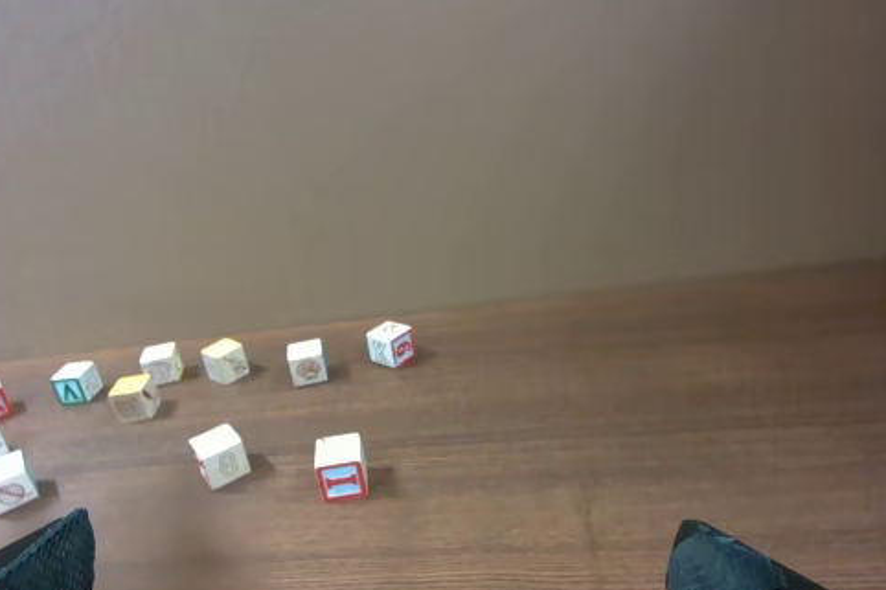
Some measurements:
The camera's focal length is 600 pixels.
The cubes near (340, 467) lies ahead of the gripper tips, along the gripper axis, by 9.2 inches.
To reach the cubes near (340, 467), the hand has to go left.
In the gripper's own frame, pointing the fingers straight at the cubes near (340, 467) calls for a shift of 1.1 inches to the left and 6.4 inches down.
